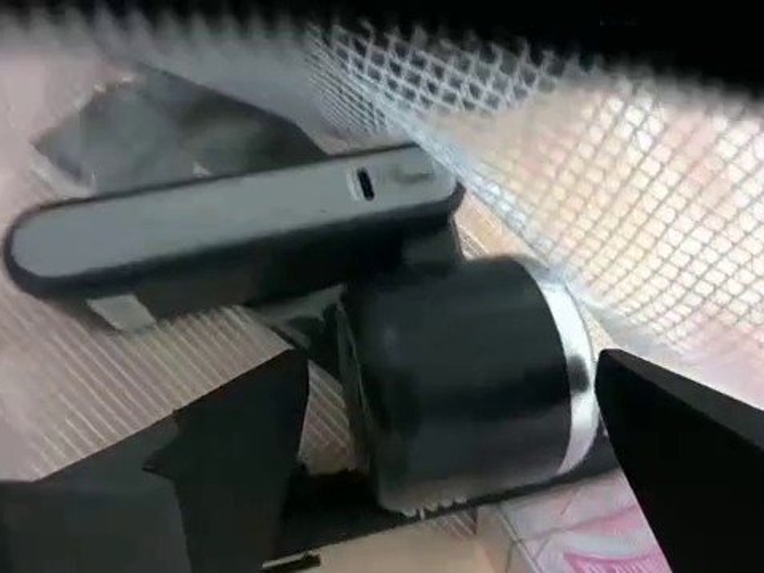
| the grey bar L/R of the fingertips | Left |
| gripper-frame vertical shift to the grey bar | Up 1.3 in |
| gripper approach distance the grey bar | 0.3 in |
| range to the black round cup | 4.0 in |
